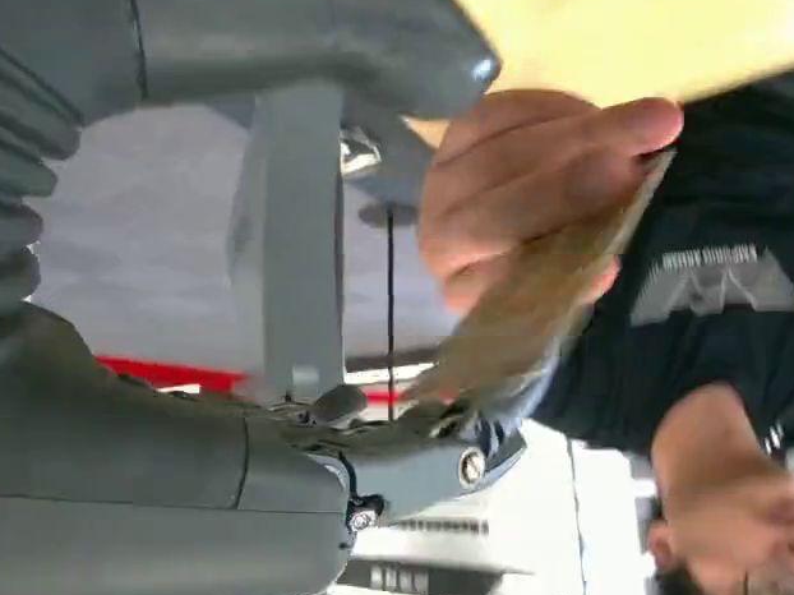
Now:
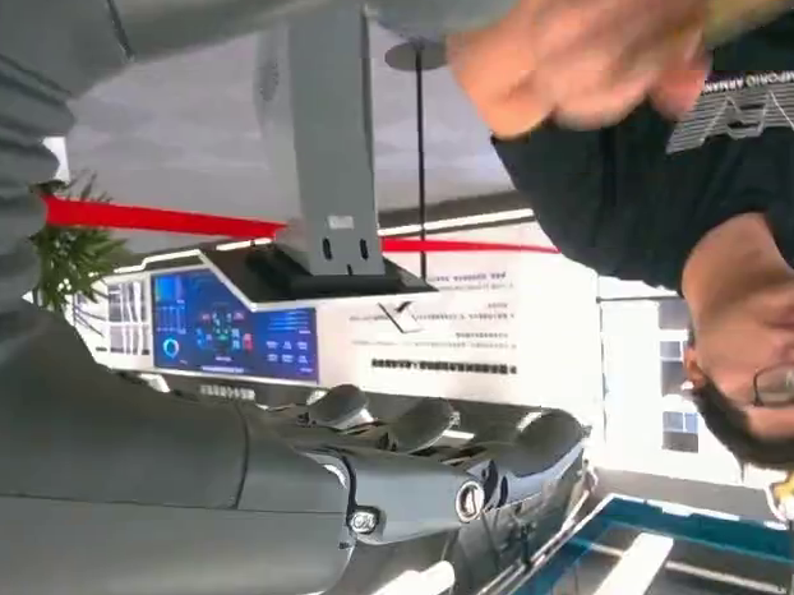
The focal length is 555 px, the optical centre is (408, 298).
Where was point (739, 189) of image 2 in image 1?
[705, 360]
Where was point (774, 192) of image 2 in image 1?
[739, 364]
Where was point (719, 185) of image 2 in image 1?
[687, 357]
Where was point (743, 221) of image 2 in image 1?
[711, 391]
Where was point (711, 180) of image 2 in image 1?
[679, 351]
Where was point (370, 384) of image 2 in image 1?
hidden
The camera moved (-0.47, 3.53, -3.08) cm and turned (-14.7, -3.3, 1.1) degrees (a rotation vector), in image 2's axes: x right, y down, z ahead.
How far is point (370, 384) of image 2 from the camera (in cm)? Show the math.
Same point in image 1: hidden, so can't triangulate
Depth ≈ 705.6 cm
